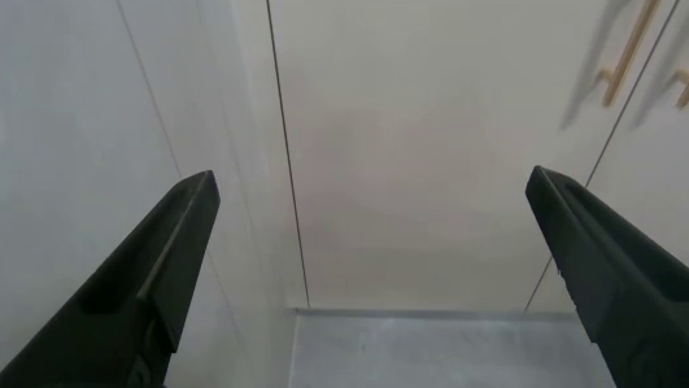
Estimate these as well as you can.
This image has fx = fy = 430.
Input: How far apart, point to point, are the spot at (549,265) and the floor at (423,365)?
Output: About 298 mm.
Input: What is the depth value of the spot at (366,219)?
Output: About 593 mm.
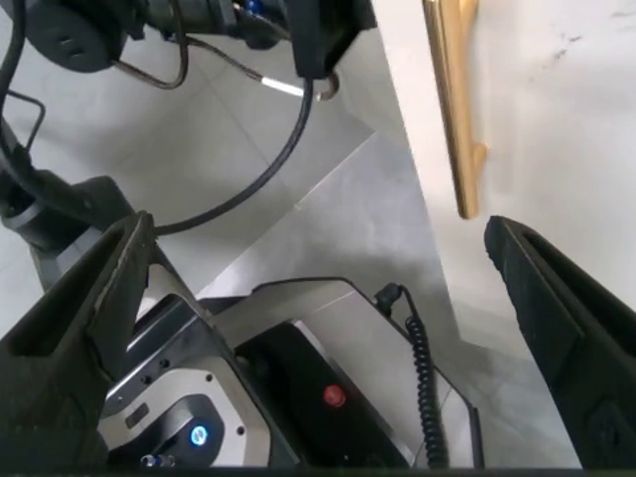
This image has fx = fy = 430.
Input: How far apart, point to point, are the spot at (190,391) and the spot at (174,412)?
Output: About 31 mm.
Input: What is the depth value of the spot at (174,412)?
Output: About 513 mm.
